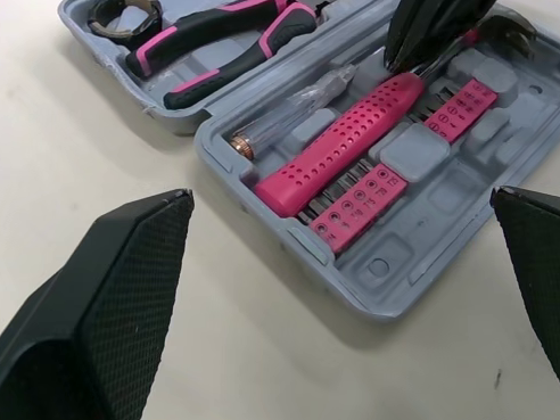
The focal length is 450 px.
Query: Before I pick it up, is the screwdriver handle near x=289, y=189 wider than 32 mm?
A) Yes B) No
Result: B)
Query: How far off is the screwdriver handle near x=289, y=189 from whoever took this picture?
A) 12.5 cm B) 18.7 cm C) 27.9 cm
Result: B)
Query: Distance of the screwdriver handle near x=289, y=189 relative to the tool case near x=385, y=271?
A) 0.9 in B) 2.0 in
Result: B)
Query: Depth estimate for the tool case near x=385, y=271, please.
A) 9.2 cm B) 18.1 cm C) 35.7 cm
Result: B)
